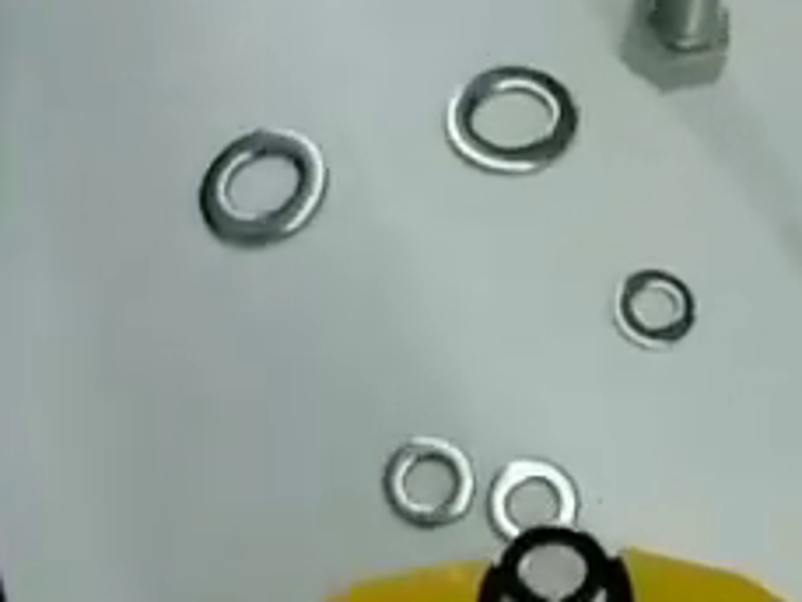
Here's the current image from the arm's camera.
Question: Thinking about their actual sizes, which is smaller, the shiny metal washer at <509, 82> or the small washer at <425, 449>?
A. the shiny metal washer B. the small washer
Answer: B

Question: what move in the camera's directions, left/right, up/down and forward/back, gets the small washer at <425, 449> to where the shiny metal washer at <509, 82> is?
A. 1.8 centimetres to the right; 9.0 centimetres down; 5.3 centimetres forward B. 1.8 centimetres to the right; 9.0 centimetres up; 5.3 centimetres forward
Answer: B

